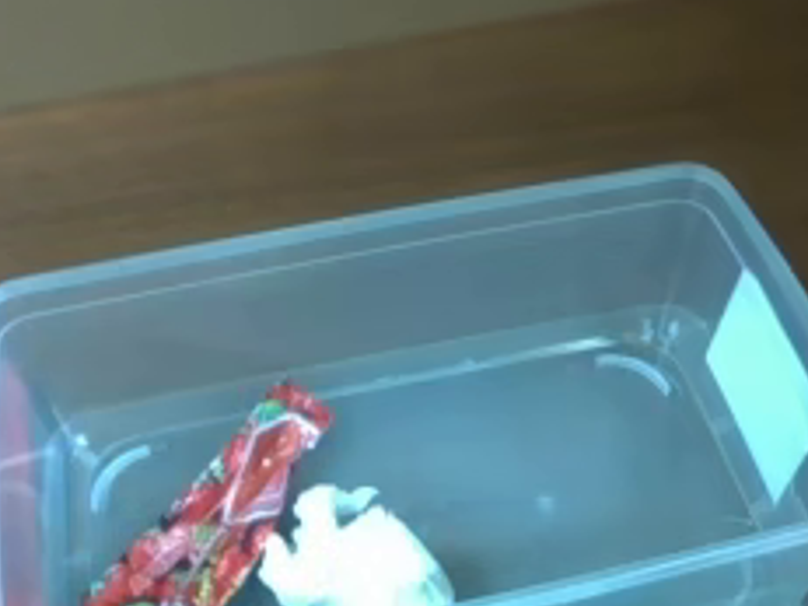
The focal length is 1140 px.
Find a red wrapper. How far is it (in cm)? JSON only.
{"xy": [162, 593], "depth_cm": 45.7}
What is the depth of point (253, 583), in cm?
47.0
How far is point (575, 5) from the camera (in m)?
0.71
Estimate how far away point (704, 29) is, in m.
0.70
